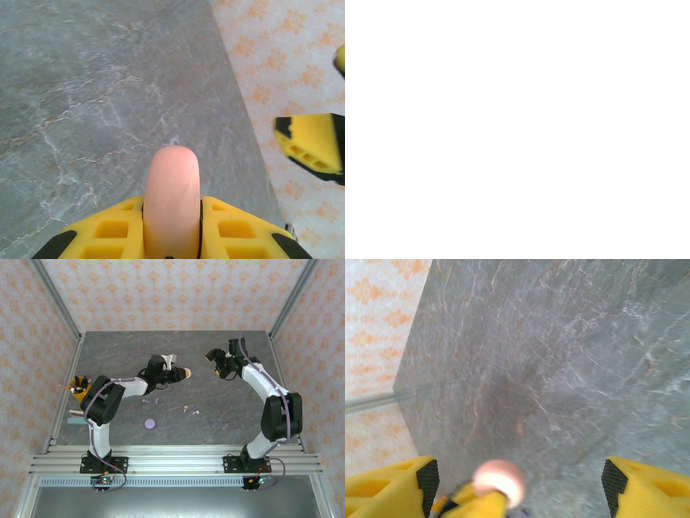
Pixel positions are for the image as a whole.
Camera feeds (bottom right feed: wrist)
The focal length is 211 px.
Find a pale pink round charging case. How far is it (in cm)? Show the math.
Pixel: (500, 479)
Edges: (476, 470), (524, 492)
Size in the image = √((524 - 476)² + (492 - 470)²) = 53 px
Real size ≈ 4.9 cm
Distance from the camera = focal length × real size / size in the image = 211 × 4.9 / 53 = 19.5 cm
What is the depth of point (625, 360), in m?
0.190
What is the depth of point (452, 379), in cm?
42.3
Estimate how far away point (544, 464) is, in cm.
29.3
